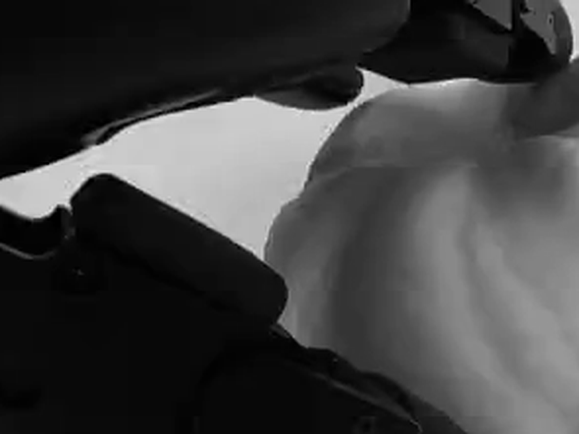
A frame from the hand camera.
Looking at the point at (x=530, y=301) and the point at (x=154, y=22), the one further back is the point at (x=530, y=301).
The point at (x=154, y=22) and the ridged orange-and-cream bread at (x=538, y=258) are 0.08 m apart.
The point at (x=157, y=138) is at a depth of 0.31 m.
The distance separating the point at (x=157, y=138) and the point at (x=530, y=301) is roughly 0.21 m.
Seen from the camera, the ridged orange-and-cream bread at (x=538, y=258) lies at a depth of 0.12 m.
